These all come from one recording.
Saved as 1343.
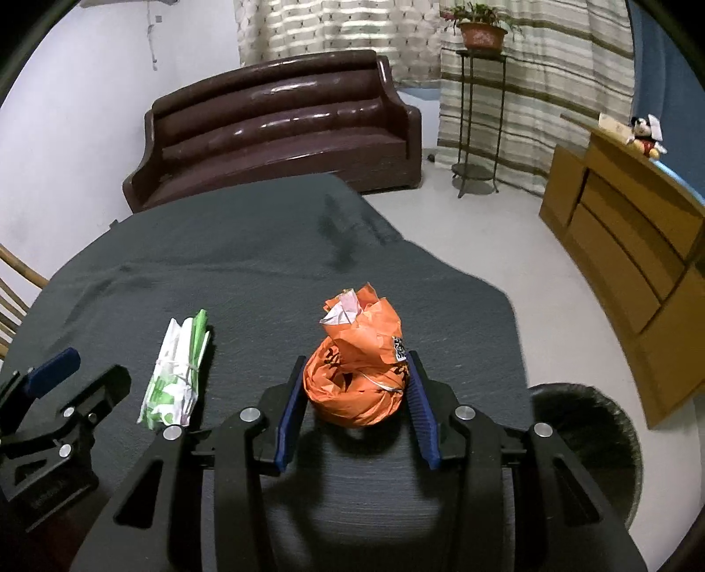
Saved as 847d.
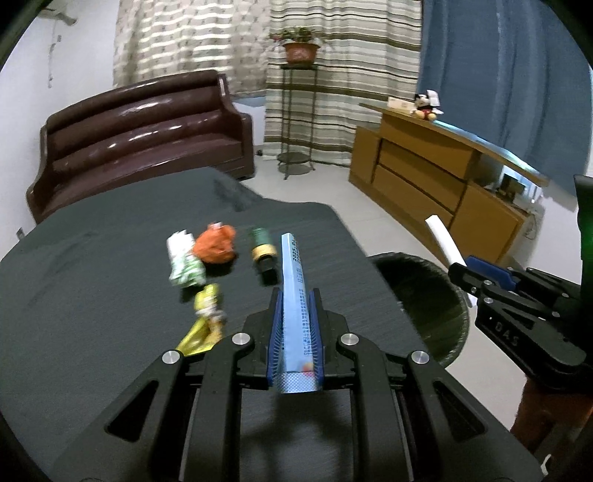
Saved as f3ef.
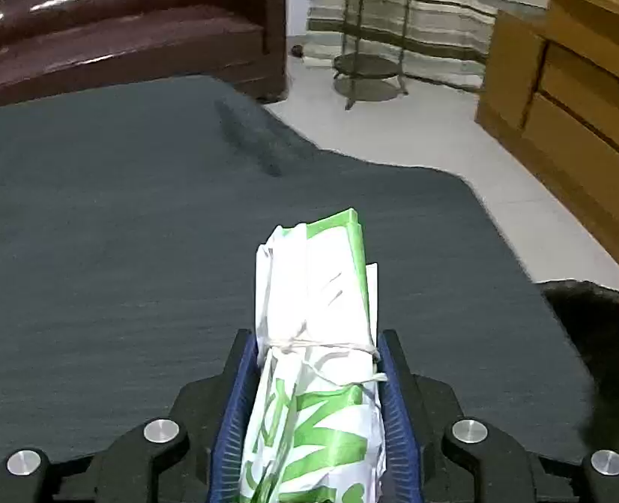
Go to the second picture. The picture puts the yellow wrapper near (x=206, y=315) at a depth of 16.2 centimeters.
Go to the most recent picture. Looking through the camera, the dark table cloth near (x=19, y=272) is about 23.3 centimeters away.
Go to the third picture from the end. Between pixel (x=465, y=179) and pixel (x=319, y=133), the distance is 100.0 centimeters.
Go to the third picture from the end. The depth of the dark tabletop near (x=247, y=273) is 21.5 centimeters.
